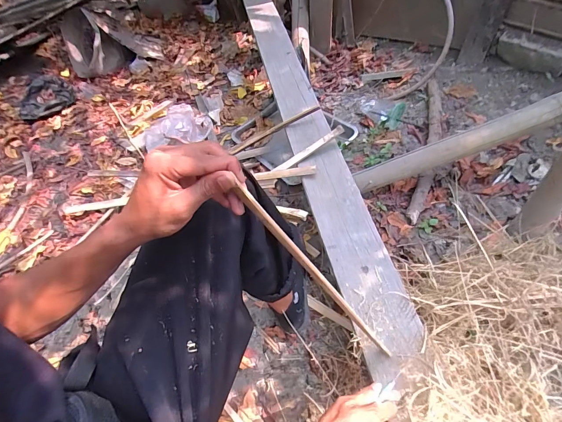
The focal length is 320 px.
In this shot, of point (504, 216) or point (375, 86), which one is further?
point (375, 86)

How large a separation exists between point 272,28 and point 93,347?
1274mm

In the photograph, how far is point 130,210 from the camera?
28.3cm

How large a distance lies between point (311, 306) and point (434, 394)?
32.8 centimetres

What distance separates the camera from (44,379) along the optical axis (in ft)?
0.970

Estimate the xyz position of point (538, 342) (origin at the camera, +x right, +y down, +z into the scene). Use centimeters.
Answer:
(48.1, 24.5, 62.7)

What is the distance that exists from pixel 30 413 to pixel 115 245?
0.527 ft

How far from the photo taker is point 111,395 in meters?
0.359

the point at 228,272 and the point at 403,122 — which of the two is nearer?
the point at 228,272

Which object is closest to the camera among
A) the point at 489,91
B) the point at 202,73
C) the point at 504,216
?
the point at 504,216

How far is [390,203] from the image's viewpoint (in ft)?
3.074

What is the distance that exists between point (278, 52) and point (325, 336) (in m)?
0.957

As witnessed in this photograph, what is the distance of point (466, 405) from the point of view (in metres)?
0.458

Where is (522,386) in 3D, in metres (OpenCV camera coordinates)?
(0.392, 0.286, 0.545)

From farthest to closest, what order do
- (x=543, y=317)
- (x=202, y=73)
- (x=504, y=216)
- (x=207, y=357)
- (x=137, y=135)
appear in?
(x=202, y=73), (x=137, y=135), (x=504, y=216), (x=543, y=317), (x=207, y=357)

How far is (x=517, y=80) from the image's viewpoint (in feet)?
3.571

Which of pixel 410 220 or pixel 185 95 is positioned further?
pixel 185 95

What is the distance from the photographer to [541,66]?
1.066 m

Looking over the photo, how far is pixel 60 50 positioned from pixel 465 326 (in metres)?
2.725

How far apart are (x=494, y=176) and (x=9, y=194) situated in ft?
5.369

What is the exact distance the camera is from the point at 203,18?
2.174 m

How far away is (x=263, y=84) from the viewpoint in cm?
147.2

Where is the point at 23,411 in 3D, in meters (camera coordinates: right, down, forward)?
(-0.225, 0.174, 0.268)
